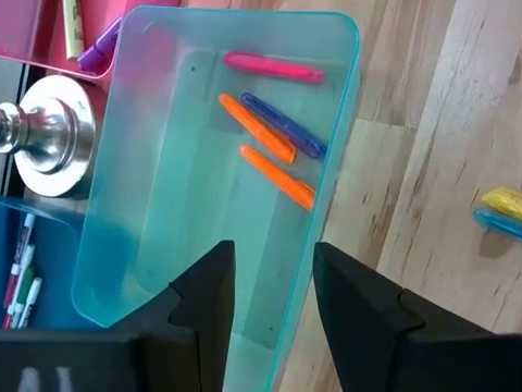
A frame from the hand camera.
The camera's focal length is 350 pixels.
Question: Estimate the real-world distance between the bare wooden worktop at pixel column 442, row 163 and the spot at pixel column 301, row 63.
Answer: about 12.7 cm

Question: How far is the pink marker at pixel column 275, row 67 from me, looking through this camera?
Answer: about 28.0 cm

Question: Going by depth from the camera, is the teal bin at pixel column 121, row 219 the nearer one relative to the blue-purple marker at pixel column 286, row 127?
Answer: no

